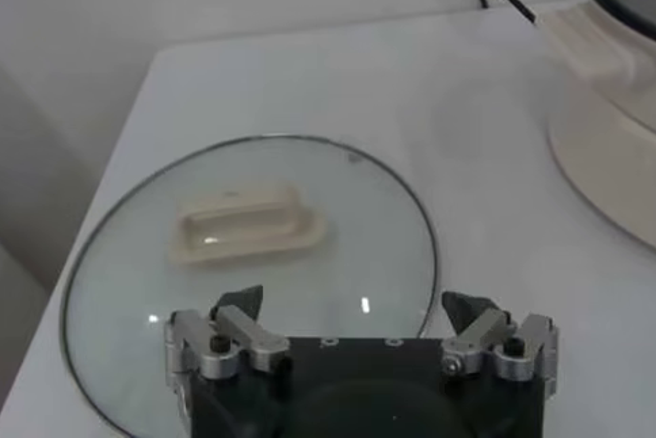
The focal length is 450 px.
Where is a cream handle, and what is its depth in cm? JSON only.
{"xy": [248, 223], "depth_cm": 31.2}
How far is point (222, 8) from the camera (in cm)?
58.0
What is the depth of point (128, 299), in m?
0.326
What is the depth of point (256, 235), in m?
0.316
